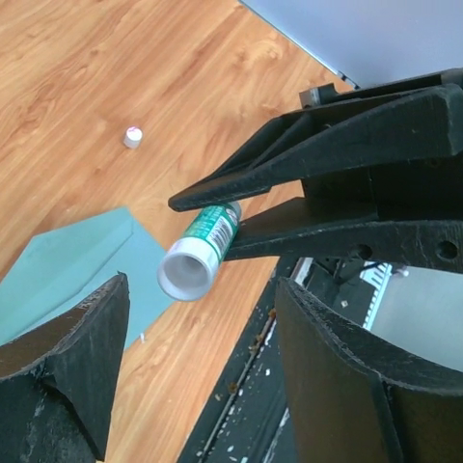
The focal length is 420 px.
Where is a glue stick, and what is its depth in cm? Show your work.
Location: (188, 267)
Opposite edges: (180, 238), (223, 259)
Size in pixels = sqrt((223 - 180)^2 + (259 - 238)^2) = 48 px
True size ≈ 1.7 cm
Distance from the camera = focal length * true size / size in pixels = 420 * 1.7 / 48 = 14.9 cm
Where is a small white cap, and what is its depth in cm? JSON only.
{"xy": [131, 142], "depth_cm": 53.8}
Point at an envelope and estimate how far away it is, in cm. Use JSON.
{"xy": [77, 255], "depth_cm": 47.9}
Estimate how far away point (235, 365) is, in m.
0.51
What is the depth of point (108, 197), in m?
0.52
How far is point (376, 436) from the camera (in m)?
0.06
